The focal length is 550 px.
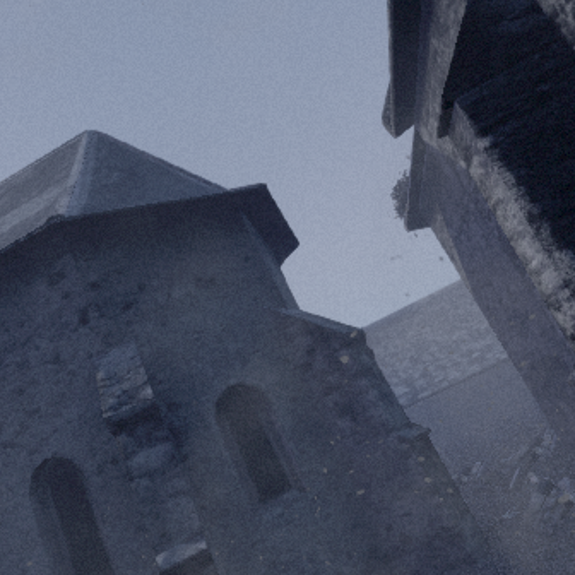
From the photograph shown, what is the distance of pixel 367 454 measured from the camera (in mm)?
8671

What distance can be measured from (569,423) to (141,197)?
33.8 feet

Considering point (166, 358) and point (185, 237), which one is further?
point (185, 237)

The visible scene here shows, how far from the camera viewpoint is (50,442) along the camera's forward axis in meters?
7.91

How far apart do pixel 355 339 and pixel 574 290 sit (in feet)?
16.2

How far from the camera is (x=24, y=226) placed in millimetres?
9344

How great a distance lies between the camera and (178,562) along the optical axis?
6.04 metres

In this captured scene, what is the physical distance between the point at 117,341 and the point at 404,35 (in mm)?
5915

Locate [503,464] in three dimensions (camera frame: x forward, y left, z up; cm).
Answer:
(1350, -512, -427)

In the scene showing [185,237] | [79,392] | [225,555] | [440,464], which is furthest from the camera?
[185,237]

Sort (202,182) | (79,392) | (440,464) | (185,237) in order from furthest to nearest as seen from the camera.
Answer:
(202,182) > (185,237) > (440,464) > (79,392)

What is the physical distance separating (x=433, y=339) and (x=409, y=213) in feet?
75.8

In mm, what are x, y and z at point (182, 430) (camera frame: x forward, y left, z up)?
(8026, 1598, -2143)

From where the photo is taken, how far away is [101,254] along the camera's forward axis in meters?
8.81

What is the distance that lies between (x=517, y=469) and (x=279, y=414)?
6.93 metres

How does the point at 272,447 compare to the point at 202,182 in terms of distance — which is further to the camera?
the point at 202,182

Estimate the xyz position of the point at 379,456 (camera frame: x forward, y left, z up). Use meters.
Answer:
(8.56, -1.38, -2.62)

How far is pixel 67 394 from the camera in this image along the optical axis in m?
8.04

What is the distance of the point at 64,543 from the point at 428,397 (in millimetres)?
27686

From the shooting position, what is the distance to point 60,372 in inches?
320

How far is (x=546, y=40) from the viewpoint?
4.73 metres

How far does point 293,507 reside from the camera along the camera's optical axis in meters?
8.22
